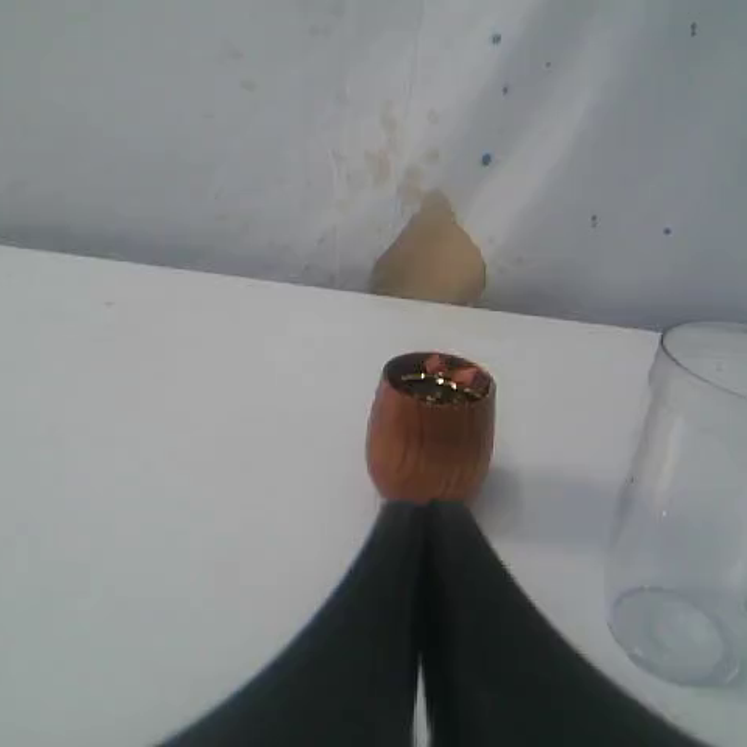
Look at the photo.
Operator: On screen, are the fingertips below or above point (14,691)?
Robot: Above.
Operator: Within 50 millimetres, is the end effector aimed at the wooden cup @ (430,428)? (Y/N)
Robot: N.
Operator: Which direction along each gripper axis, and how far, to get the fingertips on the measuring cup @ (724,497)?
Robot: 122 millimetres to the right, 94 millimetres down, 164 millimetres forward.
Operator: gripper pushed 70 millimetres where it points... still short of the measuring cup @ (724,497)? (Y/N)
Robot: Y.
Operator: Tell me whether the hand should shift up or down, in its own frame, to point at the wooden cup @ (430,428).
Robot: Down.
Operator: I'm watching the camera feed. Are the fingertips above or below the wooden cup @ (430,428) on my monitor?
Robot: Below.
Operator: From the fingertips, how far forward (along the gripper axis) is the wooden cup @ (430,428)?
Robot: About 262 millimetres.
